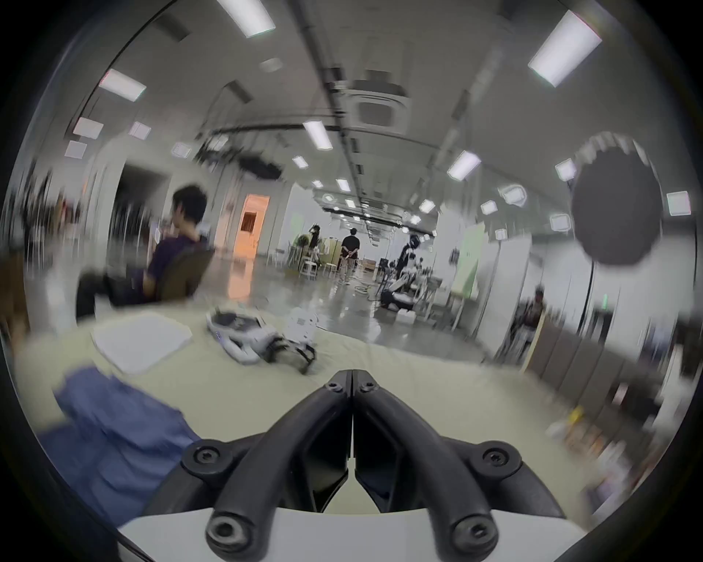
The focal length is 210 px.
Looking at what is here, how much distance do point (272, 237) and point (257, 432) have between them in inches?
265.19

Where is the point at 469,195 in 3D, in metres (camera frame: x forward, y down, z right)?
(5.285, -2.624, 3.559)

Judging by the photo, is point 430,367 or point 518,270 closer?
point 430,367

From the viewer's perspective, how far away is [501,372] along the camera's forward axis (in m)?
0.911

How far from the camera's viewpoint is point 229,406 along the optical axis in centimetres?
36.3

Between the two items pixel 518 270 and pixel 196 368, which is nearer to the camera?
pixel 196 368

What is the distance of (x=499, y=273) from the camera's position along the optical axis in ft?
9.171

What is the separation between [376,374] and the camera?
28.58 inches

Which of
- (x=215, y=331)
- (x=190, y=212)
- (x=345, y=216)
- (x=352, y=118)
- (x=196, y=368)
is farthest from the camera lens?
(x=345, y=216)

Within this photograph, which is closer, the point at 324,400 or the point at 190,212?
the point at 324,400

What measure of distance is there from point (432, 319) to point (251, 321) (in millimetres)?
3979

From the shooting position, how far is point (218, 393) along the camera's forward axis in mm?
387

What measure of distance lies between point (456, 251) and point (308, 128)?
194.51 inches

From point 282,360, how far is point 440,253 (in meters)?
5.635

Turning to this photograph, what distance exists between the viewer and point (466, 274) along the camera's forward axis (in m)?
3.652

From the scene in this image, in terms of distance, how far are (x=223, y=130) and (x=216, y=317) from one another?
6237mm

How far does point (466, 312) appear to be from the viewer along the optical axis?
12.310 feet

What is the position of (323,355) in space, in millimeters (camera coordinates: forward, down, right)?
(772, 288, -112)

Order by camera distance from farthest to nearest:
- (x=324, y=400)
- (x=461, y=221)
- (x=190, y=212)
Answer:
1. (x=461, y=221)
2. (x=190, y=212)
3. (x=324, y=400)

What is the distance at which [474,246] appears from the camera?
357.5 centimetres

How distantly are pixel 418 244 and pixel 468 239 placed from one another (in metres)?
1.148

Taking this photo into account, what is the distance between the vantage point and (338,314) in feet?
10.103

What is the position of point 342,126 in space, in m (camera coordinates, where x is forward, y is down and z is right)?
(3.600, -3.308, -0.206)
